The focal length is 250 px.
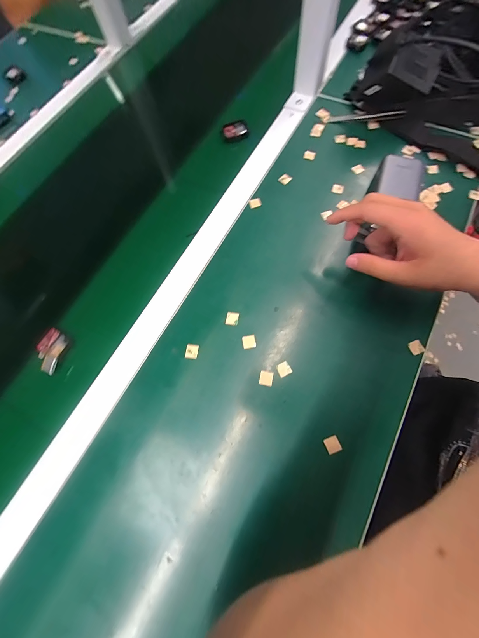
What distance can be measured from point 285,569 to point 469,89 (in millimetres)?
710

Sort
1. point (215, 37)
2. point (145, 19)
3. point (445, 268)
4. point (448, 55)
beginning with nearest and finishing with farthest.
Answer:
point (445, 268) → point (448, 55) → point (145, 19) → point (215, 37)

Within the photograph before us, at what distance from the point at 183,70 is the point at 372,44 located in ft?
3.16

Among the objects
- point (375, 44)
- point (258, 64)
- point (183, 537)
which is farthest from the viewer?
point (258, 64)

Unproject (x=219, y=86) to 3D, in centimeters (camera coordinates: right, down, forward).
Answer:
(-9.3, -108.1, 118.1)

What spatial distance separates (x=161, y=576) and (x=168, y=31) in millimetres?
1519

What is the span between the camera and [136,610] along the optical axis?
24.3cm

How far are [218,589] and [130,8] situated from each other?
121.9cm

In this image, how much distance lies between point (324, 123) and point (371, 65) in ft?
0.29

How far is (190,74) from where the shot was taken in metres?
1.12

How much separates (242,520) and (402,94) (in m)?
0.63

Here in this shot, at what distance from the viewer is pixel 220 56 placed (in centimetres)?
105.4

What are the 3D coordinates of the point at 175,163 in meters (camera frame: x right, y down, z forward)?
(-0.210, -0.514, 0.843)

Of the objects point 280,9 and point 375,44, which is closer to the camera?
point 375,44

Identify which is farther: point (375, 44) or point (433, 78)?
point (375, 44)

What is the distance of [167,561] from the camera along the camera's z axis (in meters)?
0.25

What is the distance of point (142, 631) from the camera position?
23.5 centimetres

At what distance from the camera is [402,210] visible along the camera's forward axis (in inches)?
9.75

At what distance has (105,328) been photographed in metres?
0.74

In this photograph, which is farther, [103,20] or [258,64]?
[258,64]

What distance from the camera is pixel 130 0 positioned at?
2.220 feet

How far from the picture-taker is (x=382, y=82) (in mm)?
379

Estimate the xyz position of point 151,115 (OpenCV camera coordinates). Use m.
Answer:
(-0.247, -0.571, 0.716)
